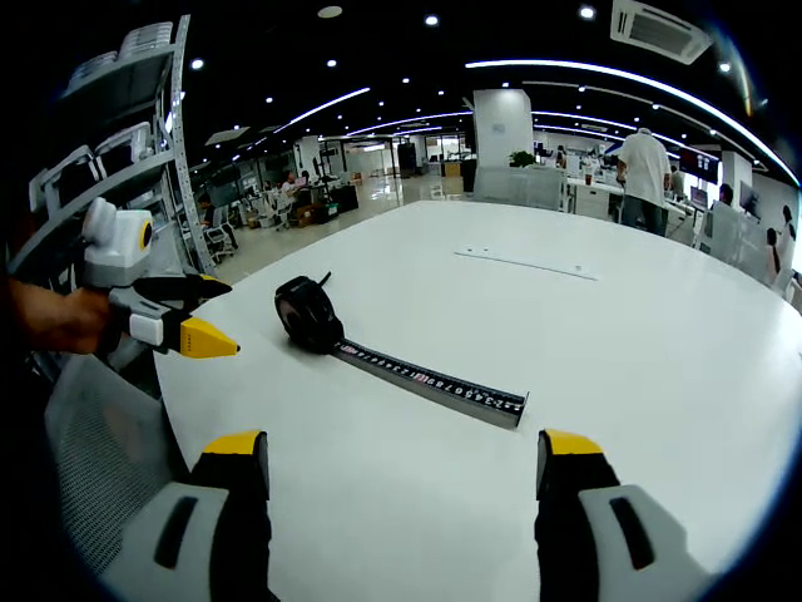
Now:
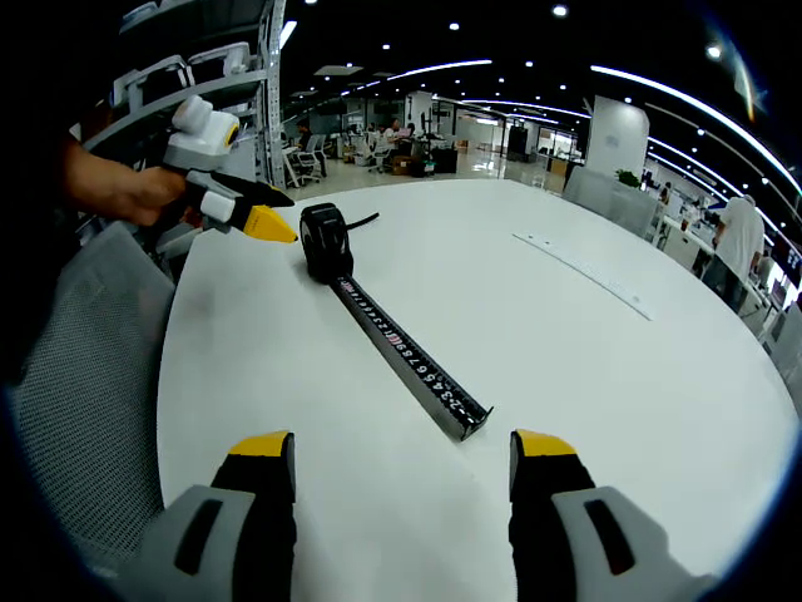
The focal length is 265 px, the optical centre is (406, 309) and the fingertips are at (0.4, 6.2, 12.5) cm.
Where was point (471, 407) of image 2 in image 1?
[511, 399]
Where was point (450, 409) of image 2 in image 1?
[498, 408]
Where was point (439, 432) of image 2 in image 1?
[497, 429]
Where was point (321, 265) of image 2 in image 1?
[315, 338]
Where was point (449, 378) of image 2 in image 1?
[483, 387]
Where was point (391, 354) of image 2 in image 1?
[428, 392]
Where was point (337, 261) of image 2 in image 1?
[329, 329]
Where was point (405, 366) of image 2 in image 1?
[446, 396]
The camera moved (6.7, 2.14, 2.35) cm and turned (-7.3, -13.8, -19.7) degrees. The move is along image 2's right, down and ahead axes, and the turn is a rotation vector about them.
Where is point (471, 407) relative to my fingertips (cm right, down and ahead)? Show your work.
Match in image 1: (511, 399)
Lens distortion: small
With the camera's turn undone = (511, 399) rotated by (7.3, 13.8, 19.7) degrees = (550, 415)
Parallax in x = 550 - 471 = 79 px
Pixels from centre = 550 - 406 = 144 px
Depth = (focal length · move right - pixels from centre · move ahead) / parallax = (265 · 6.7 - 144 · 2.35) / 79 = (1775.5 - 338.4) / 79 = 1437.1 / 79 = 18.2 cm
Right of the camera ≈ 4.8 cm
Down from the camera ≈ 7.2 cm
Offset = (right, down, depth) - fingertips = (4.8, 7.2, 18.2) - (0.4, 6.2, 12.5) = (4.4, 1.0, 5.7) cm
Between the fingers? no
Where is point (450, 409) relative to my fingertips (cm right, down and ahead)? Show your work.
Match in image 1: (498, 408)
Lens distortion: small
With the camera's turn undone = (498, 408) rotated by (7.3, 13.8, 19.7) degrees = (532, 417)
Parallax in x = 532 - 450 = 82 px
Pixels from centre = 532 - 406 = 126 px
Depth = (focal length · move right - pixels from centre · move ahead) / parallax = (265 · 6.7 - 126 · 2.35) / 82 = (1775.5 - 296.1) / 82 = 1479.4 / 82 = 18.0 cm
Right of the camera ≈ 3.2 cm
Down from the camera ≈ 7.2 cm
Offset = (right, down, depth) - fingertips = (3.2, 7.2, 18.0) - (0.4, 6.2, 12.5) = (2.8, 1.0, 5.5) cm
Between the fingers? no
